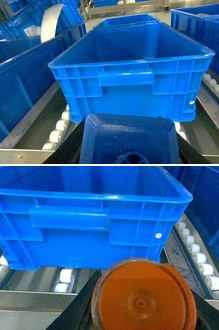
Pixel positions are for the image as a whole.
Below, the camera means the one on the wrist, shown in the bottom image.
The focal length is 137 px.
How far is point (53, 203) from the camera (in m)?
0.17
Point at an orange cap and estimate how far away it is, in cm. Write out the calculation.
Location: (143, 297)
Endpoints: (92, 294), (192, 294)
Size in the image = 192 − 92 = 100 px
Physical size ≈ 4.7 cm
Distance = focal length × physical size ÷ size in the image = 137 × 4.7 ÷ 100 = 6.4 cm
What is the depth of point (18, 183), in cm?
29.1
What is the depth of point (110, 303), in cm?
6.4
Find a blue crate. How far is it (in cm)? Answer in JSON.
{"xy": [85, 217], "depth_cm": 16.9}
